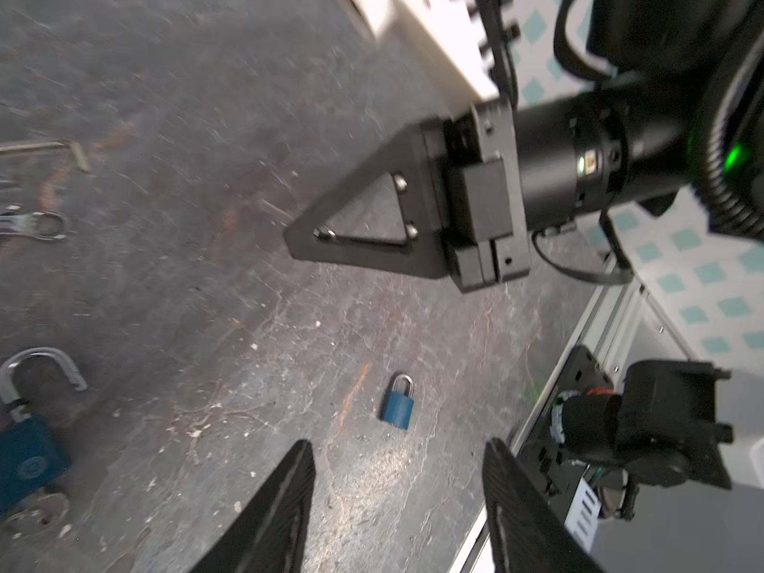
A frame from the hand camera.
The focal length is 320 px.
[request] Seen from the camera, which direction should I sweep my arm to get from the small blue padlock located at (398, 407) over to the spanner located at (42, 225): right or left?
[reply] left
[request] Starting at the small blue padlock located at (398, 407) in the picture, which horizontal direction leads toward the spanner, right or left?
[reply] left
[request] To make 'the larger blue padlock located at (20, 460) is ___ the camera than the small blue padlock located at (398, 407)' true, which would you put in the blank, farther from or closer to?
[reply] closer to
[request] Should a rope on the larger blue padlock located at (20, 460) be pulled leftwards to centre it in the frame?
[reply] no
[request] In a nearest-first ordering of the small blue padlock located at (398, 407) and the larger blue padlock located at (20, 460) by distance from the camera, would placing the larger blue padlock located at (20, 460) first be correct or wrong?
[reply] correct
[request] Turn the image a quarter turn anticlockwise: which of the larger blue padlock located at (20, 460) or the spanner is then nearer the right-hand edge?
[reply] the larger blue padlock
